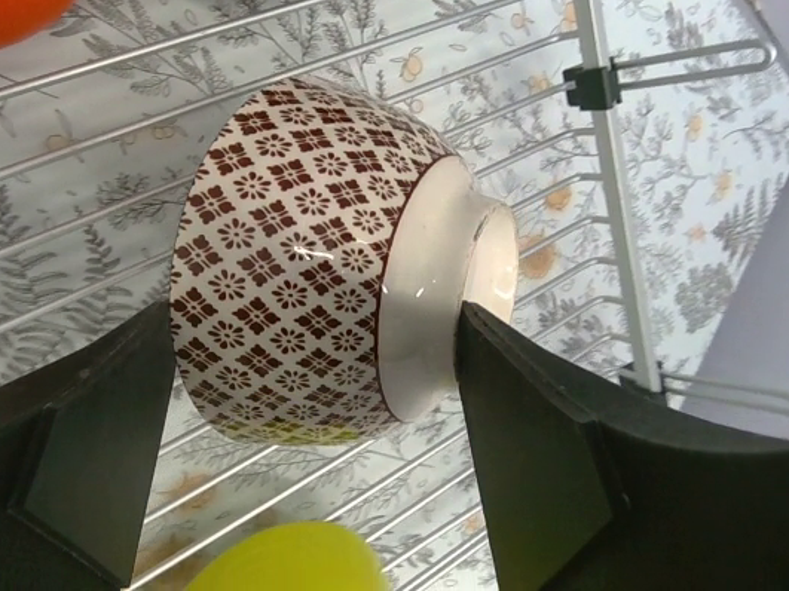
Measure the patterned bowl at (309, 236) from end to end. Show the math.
Actual size ≈ 8.6 cm
Edge pixels: (304, 442), (384, 106)
Size in pixels = √((384 - 304)² + (442 - 106)²) = 345 px
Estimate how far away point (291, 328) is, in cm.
12.5
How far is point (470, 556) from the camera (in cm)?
36.9
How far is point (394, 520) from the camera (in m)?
0.337
